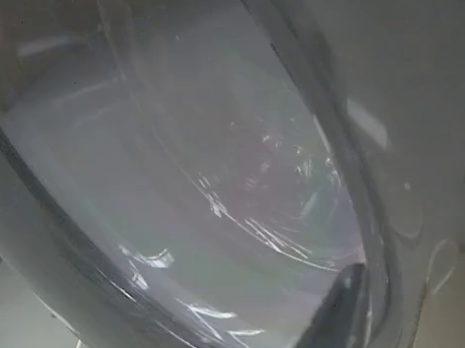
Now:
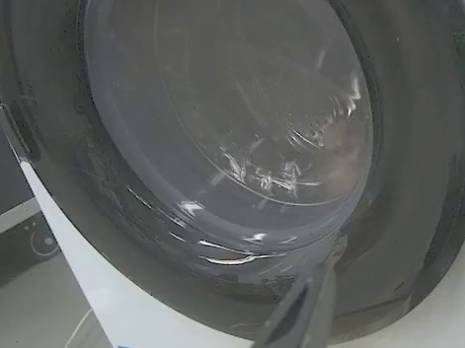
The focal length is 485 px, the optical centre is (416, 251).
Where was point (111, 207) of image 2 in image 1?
[41, 259]
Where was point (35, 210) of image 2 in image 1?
hidden
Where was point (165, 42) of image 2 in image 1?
[76, 31]
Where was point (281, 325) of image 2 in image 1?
on the gripper
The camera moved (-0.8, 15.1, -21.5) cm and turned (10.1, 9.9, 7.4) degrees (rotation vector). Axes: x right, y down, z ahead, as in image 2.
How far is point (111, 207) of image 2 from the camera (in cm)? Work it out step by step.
Same point in image 1: (41, 259)
Lens distortion: too large to triangulate
Depth by eye ≈ 51.0 cm
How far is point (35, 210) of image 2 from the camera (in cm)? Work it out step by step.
Same point in image 1: hidden, so can't triangulate
Depth by eye ≈ 118.6 cm
